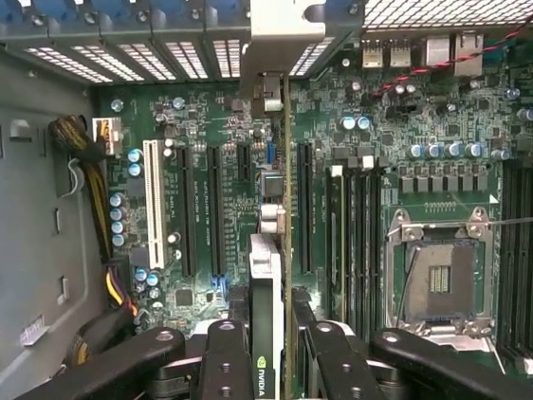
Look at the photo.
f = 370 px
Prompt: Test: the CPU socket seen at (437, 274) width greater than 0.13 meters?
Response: No

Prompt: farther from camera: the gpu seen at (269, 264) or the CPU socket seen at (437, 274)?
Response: The CPU socket

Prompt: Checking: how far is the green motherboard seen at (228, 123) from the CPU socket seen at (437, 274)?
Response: 0.184 meters

